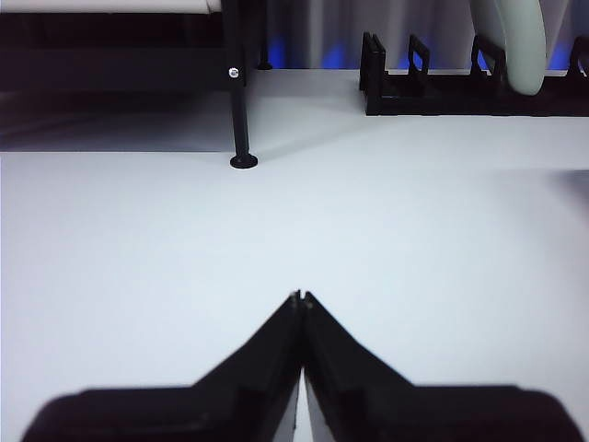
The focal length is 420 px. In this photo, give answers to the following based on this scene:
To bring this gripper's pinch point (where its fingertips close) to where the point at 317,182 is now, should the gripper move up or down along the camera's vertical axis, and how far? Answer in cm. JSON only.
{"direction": "up", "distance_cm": 6.5}

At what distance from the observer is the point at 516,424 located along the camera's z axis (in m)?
0.052

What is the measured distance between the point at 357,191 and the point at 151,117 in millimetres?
306

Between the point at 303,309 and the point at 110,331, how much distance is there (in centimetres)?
19.4

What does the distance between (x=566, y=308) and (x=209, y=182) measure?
1.019ft

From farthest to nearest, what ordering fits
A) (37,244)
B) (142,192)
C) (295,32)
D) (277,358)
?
(295,32) → (142,192) → (37,244) → (277,358)

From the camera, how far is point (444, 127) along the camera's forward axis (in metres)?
0.513

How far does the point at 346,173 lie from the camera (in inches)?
16.62

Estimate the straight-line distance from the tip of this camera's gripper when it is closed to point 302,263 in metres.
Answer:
0.179

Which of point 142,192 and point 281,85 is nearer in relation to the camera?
point 142,192

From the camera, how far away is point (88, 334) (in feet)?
0.850

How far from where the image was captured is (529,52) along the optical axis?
48.3 centimetres

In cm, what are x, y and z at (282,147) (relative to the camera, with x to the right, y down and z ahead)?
(-2.1, -8.4, 47.3)

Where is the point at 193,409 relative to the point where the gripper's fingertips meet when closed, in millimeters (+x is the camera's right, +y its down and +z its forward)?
(-14, -3, -79)

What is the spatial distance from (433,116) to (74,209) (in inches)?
16.80

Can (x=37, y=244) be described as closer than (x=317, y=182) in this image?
Yes

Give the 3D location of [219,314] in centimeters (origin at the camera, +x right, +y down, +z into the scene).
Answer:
(-5.3, 6.0, 27.2)

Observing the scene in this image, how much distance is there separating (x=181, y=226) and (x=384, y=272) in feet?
0.556

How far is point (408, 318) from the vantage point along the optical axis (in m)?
0.268

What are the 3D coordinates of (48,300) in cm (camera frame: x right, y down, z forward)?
(-17.0, 5.3, 28.3)

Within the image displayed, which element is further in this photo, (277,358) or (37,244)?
(37,244)

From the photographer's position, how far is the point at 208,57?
36.0 centimetres

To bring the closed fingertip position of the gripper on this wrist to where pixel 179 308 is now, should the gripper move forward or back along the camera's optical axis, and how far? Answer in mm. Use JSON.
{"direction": "forward", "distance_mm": 143}

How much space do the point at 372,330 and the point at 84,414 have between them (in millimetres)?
224

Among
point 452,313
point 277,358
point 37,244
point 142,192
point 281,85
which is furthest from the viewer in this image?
point 281,85

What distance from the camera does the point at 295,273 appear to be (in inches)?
11.94

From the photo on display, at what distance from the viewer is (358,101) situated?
0.588m
